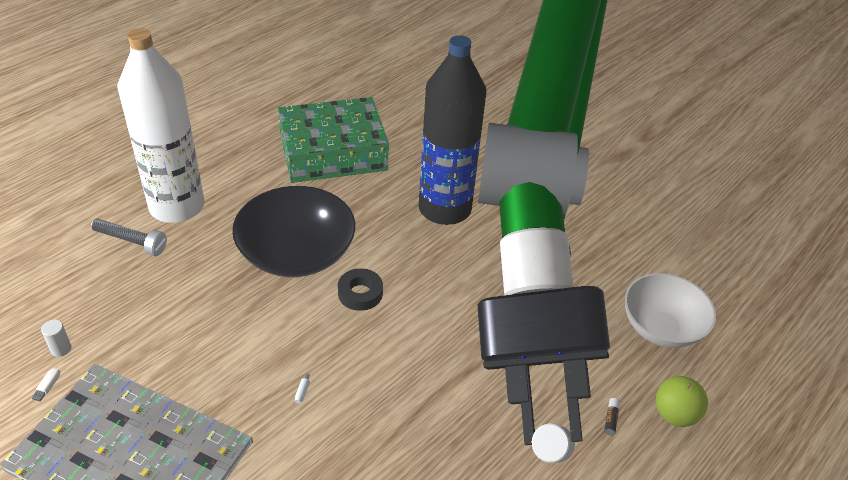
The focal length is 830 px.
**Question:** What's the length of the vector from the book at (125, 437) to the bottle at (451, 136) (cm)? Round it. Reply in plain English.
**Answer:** The real-world distance between the book at (125, 437) and the bottle at (451, 136) is approximately 60 cm.

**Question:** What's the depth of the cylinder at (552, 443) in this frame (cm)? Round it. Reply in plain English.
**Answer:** Measured from the camera, the cylinder at (552, 443) is 73 cm away.

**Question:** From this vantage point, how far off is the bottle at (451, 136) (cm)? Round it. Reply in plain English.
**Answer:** Along the camera's viewing axis, the bottle at (451, 136) is 121 cm out.

